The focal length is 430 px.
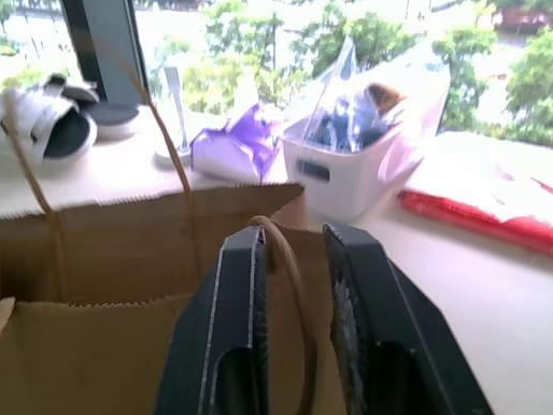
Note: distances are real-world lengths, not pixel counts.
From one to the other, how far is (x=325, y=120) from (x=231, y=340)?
39.2 centimetres

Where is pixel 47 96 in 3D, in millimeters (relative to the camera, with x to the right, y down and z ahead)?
(-319, -155, 576)

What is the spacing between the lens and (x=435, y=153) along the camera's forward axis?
506mm

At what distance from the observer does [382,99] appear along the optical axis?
43.8cm

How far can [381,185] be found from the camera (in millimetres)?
446

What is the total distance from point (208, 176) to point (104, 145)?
7.62 inches

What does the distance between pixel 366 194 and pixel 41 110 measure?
0.440m

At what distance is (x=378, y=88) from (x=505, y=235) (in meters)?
0.190

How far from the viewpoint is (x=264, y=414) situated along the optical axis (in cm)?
6.8

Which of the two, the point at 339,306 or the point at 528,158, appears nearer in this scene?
the point at 339,306

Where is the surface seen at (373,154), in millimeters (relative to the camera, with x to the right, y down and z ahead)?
(90, -50, 401)

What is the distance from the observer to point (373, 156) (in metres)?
0.403

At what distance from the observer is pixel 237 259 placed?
3.19 inches

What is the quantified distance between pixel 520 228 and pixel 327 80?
22.9 centimetres

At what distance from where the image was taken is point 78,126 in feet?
1.838

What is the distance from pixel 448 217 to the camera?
0.434m

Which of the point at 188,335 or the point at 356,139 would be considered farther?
the point at 356,139

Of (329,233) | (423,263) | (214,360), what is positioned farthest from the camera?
(423,263)

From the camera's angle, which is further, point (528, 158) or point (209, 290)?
point (528, 158)

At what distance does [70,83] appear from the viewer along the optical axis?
606 mm

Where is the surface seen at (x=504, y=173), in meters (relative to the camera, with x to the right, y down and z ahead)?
(0.243, -0.036, 0.463)

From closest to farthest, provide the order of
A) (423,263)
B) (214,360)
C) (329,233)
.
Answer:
(214,360) → (329,233) → (423,263)

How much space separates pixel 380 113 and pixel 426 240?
5.20 inches
